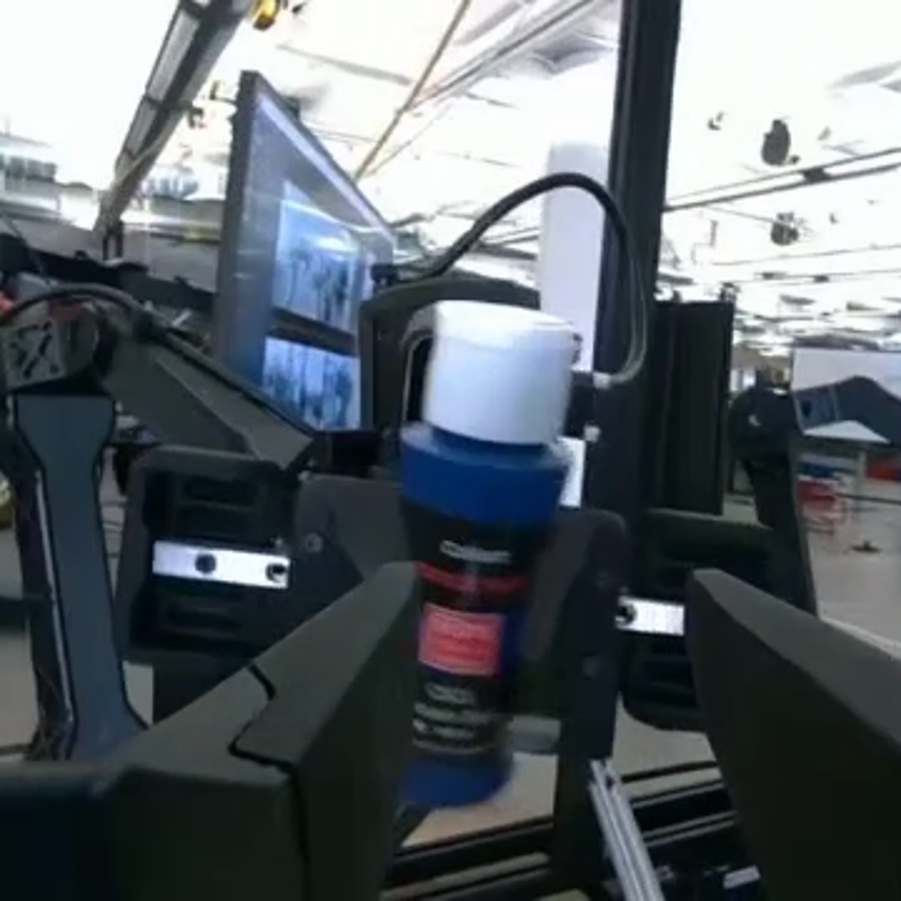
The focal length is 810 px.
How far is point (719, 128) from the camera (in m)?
5.255
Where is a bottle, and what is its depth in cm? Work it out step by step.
Location: (481, 451)
Edge pixels: (460, 804), (495, 307)
Span in pixels = √((495 − 460)² + (804 − 307)²) = 498 px
Actual span ≈ 9.4 cm
Depth = focal length × actual span / span in pixels = 810 × 9.4 / 498 = 15.3 cm
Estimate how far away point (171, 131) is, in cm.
383.0
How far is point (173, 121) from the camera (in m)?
3.646
